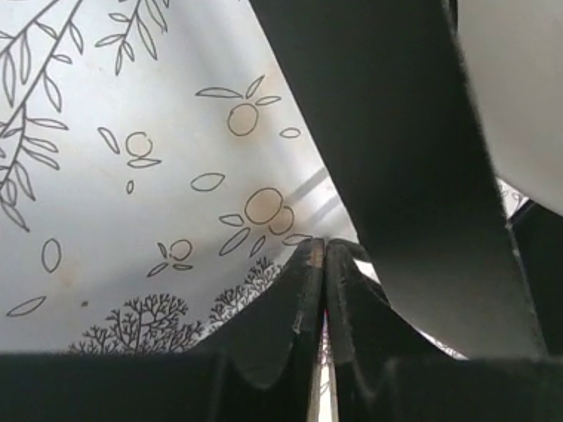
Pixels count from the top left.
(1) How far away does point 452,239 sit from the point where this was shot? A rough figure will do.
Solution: 11 centimeters
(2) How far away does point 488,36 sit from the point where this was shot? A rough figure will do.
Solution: 14 centimeters
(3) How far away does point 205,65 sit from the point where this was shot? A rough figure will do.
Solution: 14 centimeters
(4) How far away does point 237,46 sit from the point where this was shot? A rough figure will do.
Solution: 14 centimeters
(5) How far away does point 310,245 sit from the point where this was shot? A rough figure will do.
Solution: 14 centimeters
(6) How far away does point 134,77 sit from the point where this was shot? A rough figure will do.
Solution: 13 centimeters
